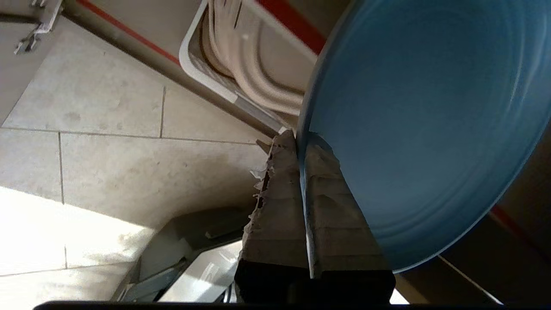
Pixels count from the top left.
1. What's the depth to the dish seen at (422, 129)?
20.0 cm
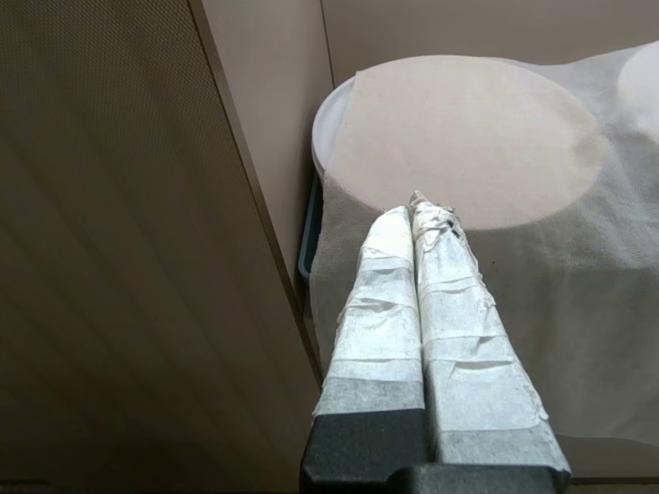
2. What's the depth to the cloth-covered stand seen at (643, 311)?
34.2 cm
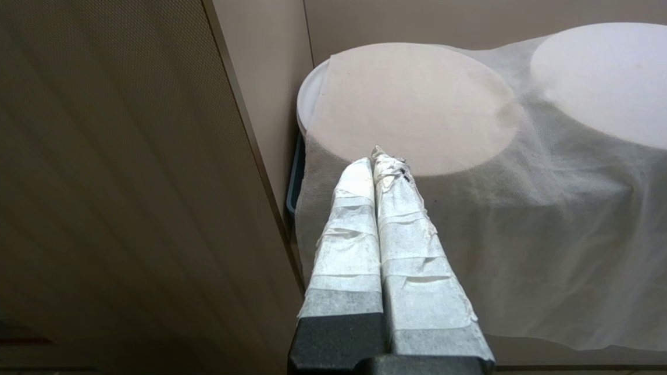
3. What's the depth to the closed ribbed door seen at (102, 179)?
39.9 cm
